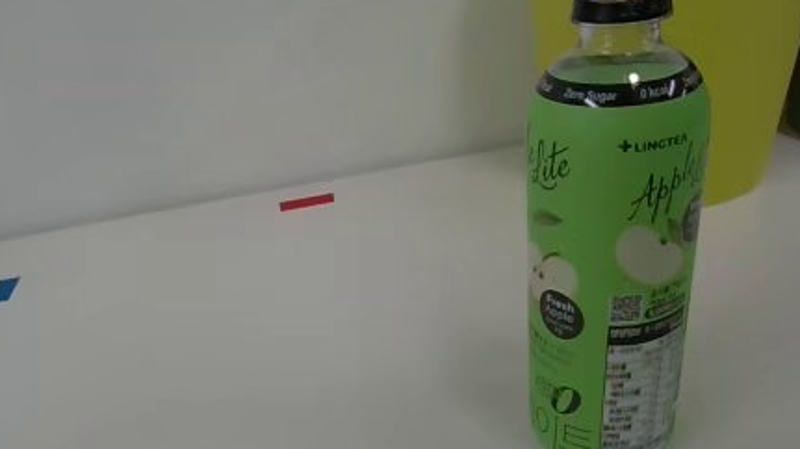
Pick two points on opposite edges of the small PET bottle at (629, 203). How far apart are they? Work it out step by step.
Actual span: about 6.1 cm
Edges: (528, 203), (702, 203)
Span in the image = 702 - 528 = 174 px
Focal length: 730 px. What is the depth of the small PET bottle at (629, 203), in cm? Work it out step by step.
Distance = focal length * actual span / span in the image = 730 * 6.1 / 174 = 25.6 cm
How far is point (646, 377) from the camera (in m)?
0.290
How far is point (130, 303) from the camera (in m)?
0.510
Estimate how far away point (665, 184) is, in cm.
24.5
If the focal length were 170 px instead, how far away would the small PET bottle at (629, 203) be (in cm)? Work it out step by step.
Distance = focal length * actual span / span in the image = 170 * 6.1 / 174 = 6.0 cm
